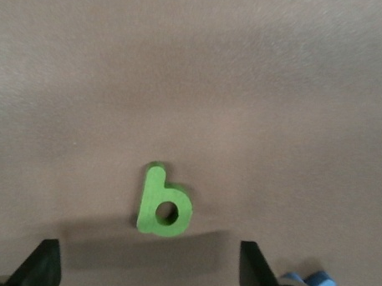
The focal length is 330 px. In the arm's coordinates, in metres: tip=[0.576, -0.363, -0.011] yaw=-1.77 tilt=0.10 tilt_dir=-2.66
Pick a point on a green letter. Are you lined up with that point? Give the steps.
Green letter: at (163, 203)
Where the gripper would land: (149, 260)
Error right in the picture ≈ 0.008 m
Error up in the picture ≈ 0.032 m
Picture right, in the arm's axes = (cos(yaw), sin(yaw)) = (cos(-1.77), sin(-1.77)) = (-0.198, -0.980)
Picture up, in the arm's axes = (-sin(yaw), cos(yaw)) = (0.980, -0.198)
Move = error right × picture right + error up × picture up = 0.008 × (-0.198, -0.980) + 0.032 × (0.980, -0.198) = (0.030, -0.014) m
Goal = tip + move = (0.576, -0.363) + (0.030, -0.014) = (0.606, -0.377) m
Length of the move = √(0.030² + (-0.014)²) = 0.033 m
Lined up (within 0.02 m)? 0.033 ≥ 0.02, so no
